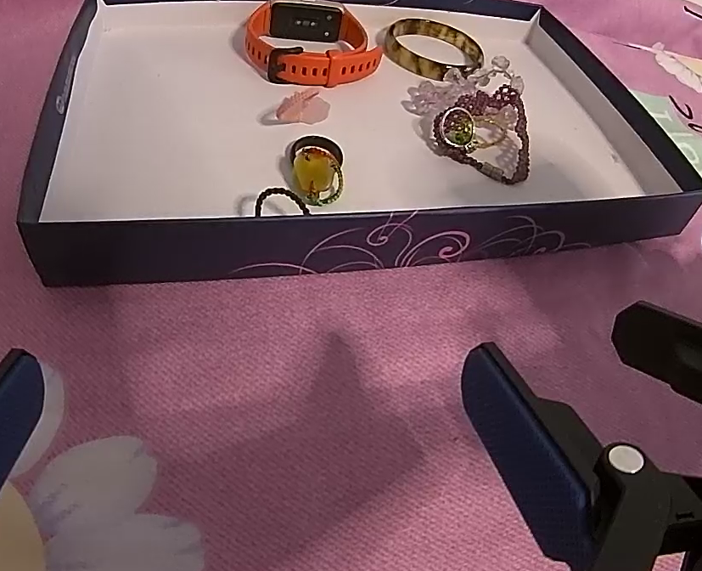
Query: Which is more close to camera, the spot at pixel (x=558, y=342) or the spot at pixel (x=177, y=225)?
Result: The spot at pixel (x=177, y=225)
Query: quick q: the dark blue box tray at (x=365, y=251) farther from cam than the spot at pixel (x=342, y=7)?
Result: No
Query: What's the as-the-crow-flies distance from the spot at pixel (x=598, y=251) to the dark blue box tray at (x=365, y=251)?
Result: Around 4.6 inches
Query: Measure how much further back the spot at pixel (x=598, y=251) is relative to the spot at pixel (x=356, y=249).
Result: Around 1.8 inches
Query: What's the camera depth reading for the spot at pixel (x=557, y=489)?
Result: Around 3.0 inches
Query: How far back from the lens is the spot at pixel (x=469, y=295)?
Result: Around 7.5 inches
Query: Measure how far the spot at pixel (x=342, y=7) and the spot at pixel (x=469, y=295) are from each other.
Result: Around 7.1 inches
